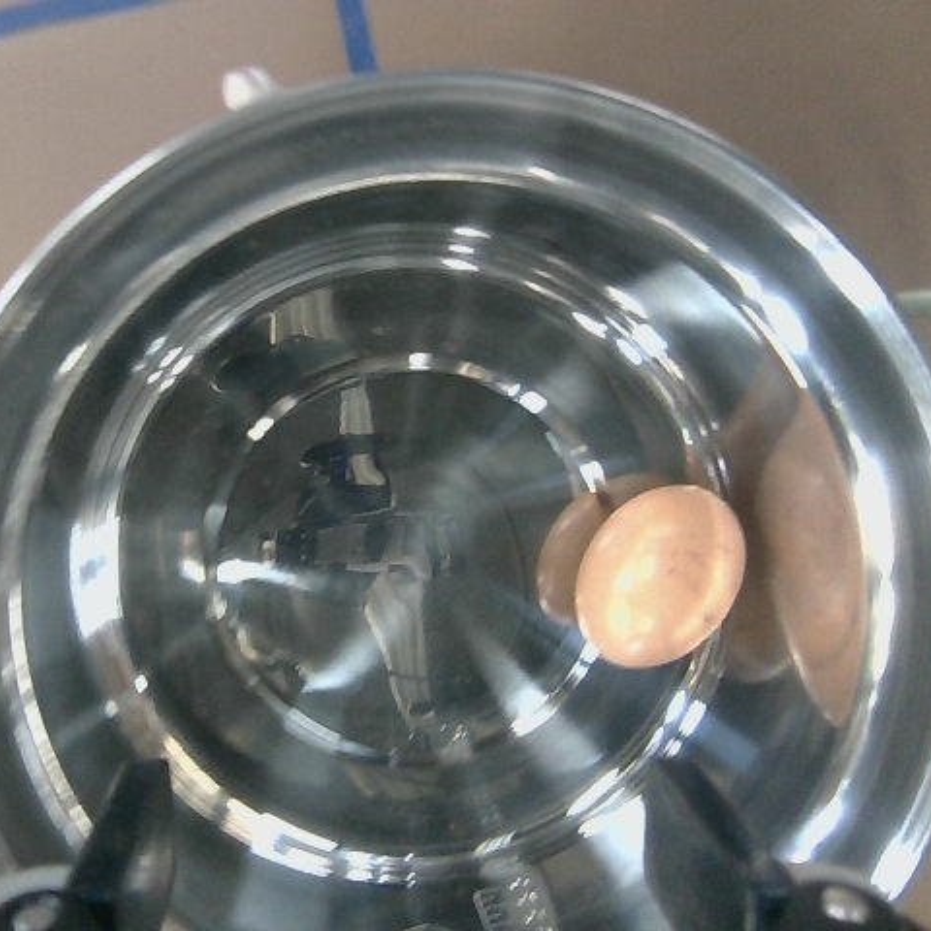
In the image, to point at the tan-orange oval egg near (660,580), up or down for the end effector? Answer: up
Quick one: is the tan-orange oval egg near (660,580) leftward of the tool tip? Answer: nope
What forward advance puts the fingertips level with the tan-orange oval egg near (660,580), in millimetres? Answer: 110
